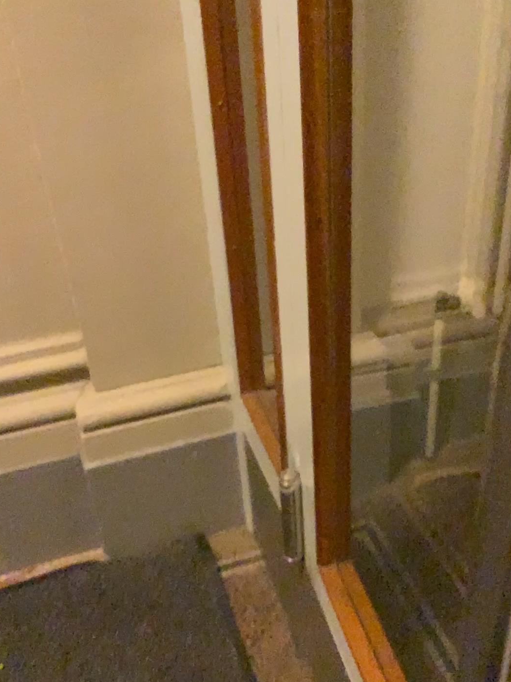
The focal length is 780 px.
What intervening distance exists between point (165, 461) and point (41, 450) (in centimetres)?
26

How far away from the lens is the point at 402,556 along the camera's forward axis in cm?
175

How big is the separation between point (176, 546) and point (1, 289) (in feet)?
2.27

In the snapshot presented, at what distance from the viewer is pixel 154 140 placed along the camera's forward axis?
1382mm

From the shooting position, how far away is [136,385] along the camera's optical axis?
1.62 m

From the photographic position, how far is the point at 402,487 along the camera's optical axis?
1.91 m

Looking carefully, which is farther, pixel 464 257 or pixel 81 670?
pixel 464 257

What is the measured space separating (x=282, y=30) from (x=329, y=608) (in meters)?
0.80

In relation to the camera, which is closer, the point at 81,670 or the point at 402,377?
the point at 81,670

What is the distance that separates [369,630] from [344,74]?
2.43 ft

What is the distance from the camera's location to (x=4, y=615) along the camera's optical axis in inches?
65.2

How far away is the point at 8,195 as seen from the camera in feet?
4.67

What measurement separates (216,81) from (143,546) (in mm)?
1017

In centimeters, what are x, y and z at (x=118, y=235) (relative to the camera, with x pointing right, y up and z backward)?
(-25, 19, -145)

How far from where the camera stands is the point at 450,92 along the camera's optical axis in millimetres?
1628

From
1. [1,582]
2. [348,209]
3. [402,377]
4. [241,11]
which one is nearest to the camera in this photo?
[348,209]

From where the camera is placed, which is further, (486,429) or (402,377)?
(402,377)

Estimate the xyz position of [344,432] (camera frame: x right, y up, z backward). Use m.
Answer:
(0.12, -0.13, -1.07)

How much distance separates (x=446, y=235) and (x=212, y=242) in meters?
0.61

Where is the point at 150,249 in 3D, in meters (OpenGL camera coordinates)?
(-0.20, 0.17, -1.49)

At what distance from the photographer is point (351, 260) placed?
158cm

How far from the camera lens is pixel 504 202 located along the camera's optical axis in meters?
1.67

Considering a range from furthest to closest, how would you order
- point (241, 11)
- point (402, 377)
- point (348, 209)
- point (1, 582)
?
1. point (402, 377)
2. point (1, 582)
3. point (241, 11)
4. point (348, 209)
